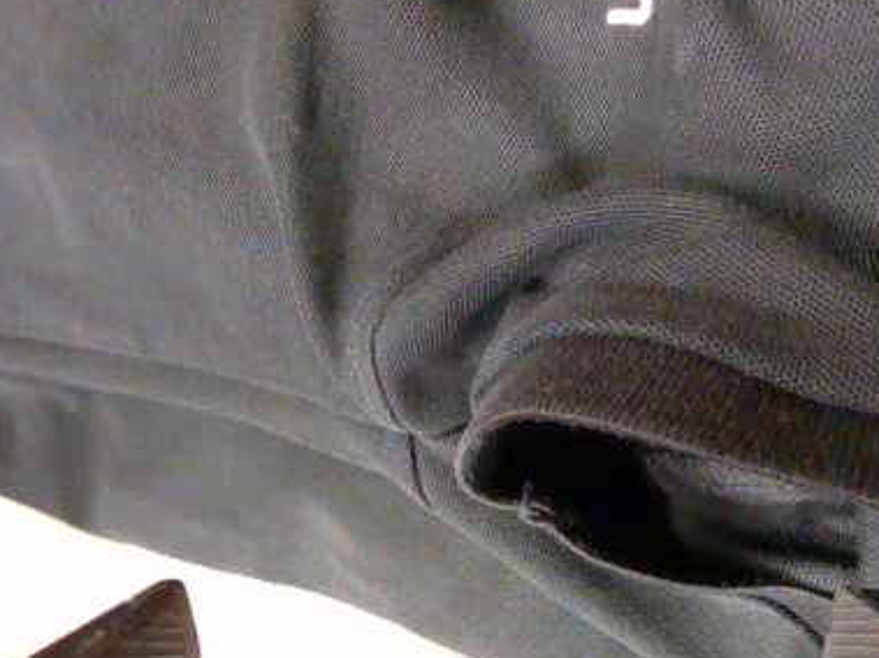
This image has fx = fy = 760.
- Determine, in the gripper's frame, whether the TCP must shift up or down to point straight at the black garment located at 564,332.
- Up.
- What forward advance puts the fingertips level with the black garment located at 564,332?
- ~45 mm.
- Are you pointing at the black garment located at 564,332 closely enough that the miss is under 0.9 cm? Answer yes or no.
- No.
